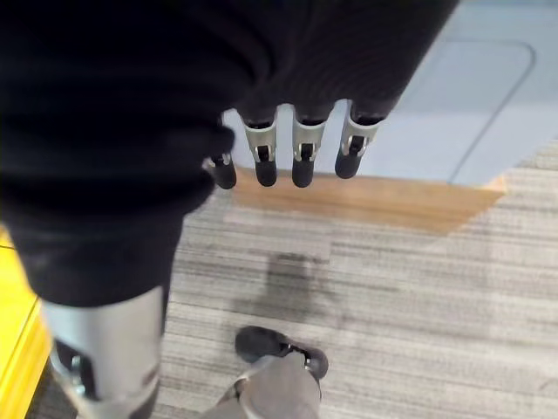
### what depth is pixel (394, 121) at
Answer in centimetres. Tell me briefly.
The distance between the lens and pixel (394, 121) is 33.7 cm.

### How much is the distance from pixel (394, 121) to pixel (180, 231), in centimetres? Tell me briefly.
Pixel (394, 121) and pixel (180, 231) are 34.2 cm apart.

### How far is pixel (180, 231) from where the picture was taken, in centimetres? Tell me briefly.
Pixel (180, 231) lies at roughly 7.6 cm from the camera.

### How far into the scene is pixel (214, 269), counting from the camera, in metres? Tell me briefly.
Pixel (214, 269) sits 0.623 m from the camera.

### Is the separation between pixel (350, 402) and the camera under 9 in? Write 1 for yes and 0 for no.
0

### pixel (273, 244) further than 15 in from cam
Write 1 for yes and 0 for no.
1

